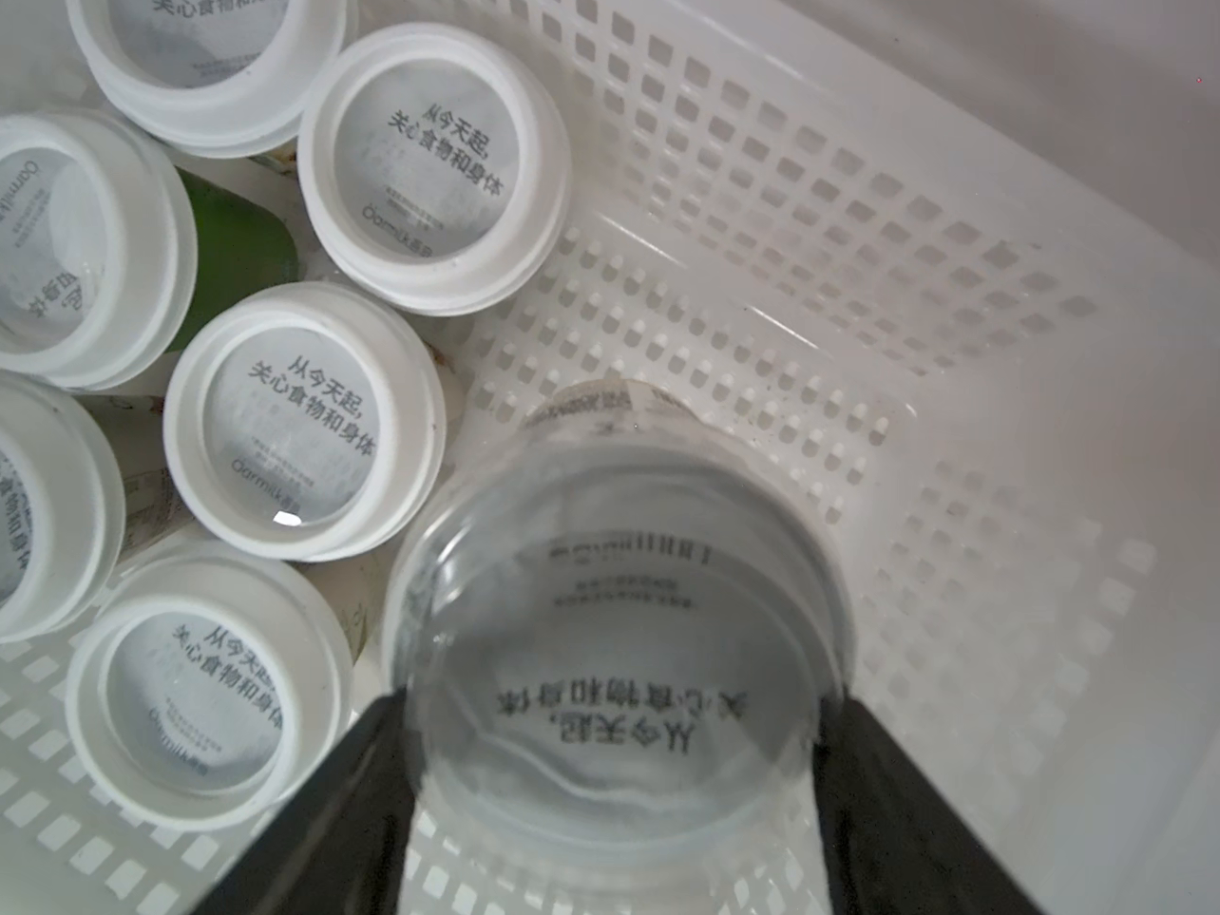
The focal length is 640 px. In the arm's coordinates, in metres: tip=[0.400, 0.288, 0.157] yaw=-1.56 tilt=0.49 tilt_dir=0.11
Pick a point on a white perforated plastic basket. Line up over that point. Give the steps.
White perforated plastic basket: at (1140, 484)
Where the gripper would land: (606, 732)
Offset right in the picture: about 0.123 m
Offset up in the picture: about 0.028 m
Picture right, in the arm's axes = (cos(yaw), sin(yaw)) = (cos(-1.56), sin(-1.56)) = (0.011, -1.000)
Picture up, in the arm's axes = (-sin(yaw), cos(yaw)) = (1.000, 0.011)
Move = offset right * picture right + offset up * picture up = 0.123 * (0.011, -1.000) + 0.028 * (1.000, 0.011) = (0.029, -0.123) m
Target = tip + move = (0.400, 0.288) + (0.029, -0.123) = (0.429, 0.165) m
Length of the move = sqrt(0.029^2 + (-0.123)^2) = 0.126 m
Already lined up (within 0.02 m)? 0.126 >= 0.02, so no
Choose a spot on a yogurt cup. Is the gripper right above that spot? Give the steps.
Yogurt cup: at (0, 487)
Where the gripper would land: (606, 732)
Offset right in the picture: about -0.178 m
Offset up in the picture: about 0.020 m
Picture right, in the arm's axes = (cos(yaw), sin(yaw)) = (cos(-1.56), sin(-1.56)) = (0.011, -1.000)
Picture up, in the arm's axes = (-sin(yaw), cos(yaw)) = (1.000, 0.011)
Move = offset right * picture right + offset up * picture up = -0.178 * (0.011, -1.000) + 0.020 * (1.000, 0.011) = (0.018, 0.178) m
Target = tip + move = (0.400, 0.288) + (0.018, 0.178) = (0.418, 0.466) m
Length of the move = sqrt(0.018^2 + 0.178^2) = 0.179 m
Lined up (within 0.02 m)? 0.179 >= 0.02, so no
